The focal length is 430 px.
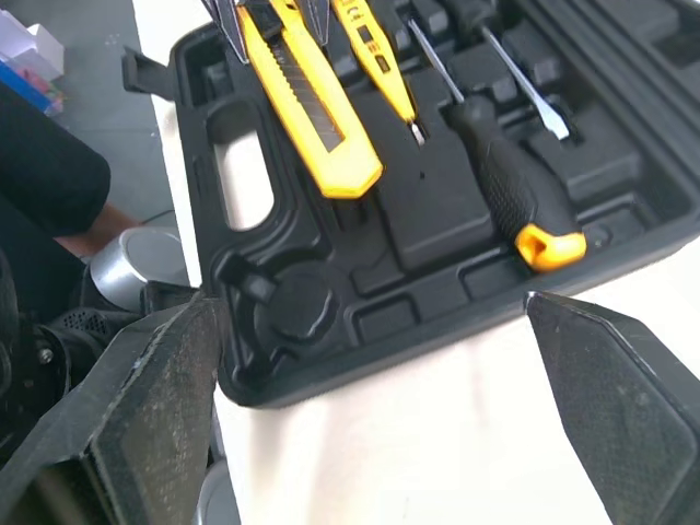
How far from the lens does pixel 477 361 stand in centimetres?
16.0

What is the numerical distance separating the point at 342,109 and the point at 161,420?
0.143m

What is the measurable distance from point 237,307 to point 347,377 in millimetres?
56

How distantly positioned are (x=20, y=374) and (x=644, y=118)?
1.043 feet

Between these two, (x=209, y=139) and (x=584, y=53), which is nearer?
(x=584, y=53)

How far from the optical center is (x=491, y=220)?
0.169m

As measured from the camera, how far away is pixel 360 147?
0.557 feet

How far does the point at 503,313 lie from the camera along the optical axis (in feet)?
0.504

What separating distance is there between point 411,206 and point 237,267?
0.079m

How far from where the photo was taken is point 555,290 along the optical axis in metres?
0.152

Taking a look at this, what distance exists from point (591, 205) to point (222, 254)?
0.497 ft

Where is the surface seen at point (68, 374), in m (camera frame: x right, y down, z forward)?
(-0.173, 0.068, 0.264)

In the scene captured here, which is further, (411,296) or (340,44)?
(340,44)

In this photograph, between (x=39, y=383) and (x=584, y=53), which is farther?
(x=39, y=383)

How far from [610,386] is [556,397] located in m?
0.021

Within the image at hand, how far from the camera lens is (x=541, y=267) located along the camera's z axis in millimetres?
158

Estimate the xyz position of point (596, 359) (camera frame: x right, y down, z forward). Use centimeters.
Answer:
(4.3, 1.6, 7.4)

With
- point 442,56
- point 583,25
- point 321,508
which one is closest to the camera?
point 321,508

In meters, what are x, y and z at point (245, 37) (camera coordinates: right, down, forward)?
(-0.046, -0.102, 0.191)

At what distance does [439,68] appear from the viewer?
0.684 ft

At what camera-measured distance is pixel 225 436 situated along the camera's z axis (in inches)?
6.90

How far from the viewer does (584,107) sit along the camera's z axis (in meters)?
0.178

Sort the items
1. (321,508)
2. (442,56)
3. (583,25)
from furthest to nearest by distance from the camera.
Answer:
(442,56)
(583,25)
(321,508)
